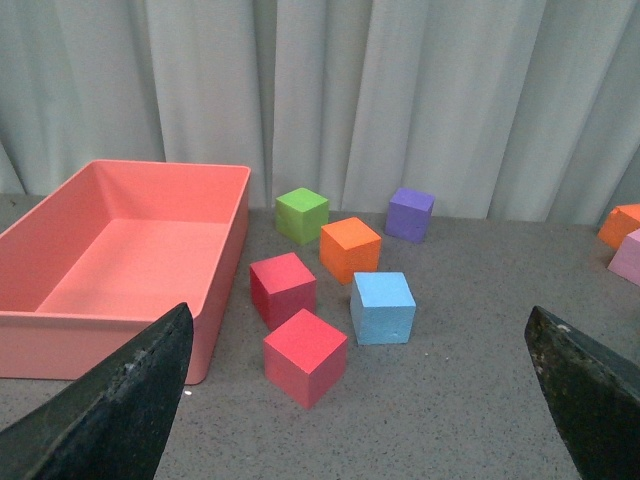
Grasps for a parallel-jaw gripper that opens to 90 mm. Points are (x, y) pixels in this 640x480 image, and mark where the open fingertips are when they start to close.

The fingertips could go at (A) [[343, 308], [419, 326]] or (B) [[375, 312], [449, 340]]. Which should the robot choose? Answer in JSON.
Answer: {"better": "A", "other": "finger_hits_object"}

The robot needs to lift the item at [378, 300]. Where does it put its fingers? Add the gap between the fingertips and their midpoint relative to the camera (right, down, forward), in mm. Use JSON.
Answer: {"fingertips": [[341, 306], [416, 312]], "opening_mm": 88, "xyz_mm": [70, 75, 467]}

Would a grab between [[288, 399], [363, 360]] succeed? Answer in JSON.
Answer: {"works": true}

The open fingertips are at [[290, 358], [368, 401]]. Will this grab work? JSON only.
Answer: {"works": false, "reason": "finger_hits_object"}

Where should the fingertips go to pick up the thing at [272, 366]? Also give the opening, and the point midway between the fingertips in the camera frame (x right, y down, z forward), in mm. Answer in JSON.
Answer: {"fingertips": [[261, 351], [349, 355]], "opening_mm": 90, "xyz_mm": [-14, 111, 410]}

